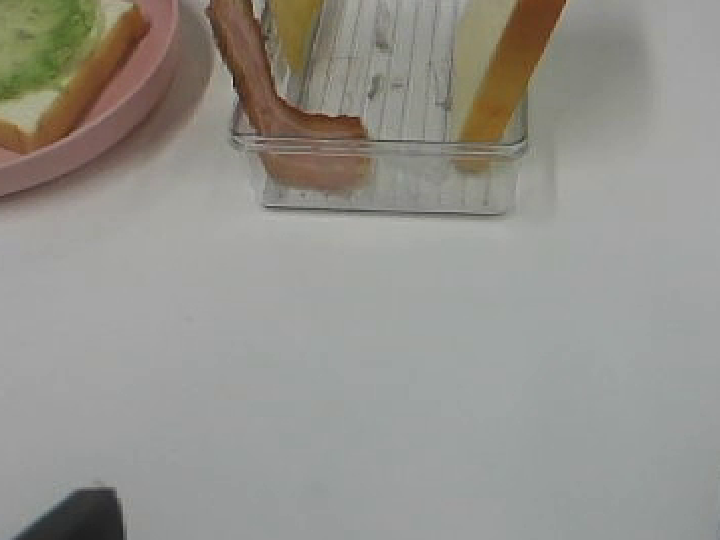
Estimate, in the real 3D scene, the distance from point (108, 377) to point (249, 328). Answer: ~6.1 centimetres
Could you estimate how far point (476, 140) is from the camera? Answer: It's 45.9 centimetres away.
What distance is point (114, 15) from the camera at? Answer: About 54.1 centimetres from the camera.
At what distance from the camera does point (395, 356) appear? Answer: About 41.8 centimetres from the camera.
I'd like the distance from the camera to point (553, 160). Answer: 48.6 centimetres or so.
